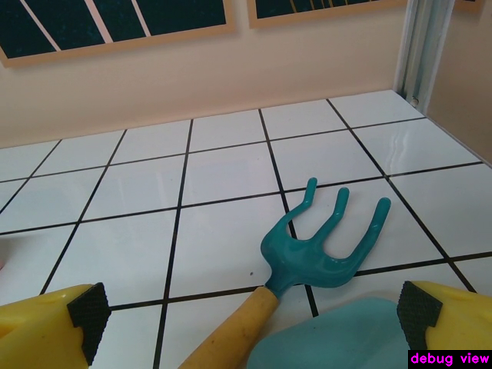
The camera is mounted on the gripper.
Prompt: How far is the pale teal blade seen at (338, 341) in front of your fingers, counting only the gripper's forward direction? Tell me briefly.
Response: About 4.1 cm, forward only.

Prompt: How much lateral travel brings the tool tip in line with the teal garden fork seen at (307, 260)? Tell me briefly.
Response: Estimate: 4.1 cm right.

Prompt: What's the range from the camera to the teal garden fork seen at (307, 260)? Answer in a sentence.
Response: Its depth is about 21.5 cm.

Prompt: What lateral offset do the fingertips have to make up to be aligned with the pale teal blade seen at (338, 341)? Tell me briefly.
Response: Best guess: 4.8 cm right.

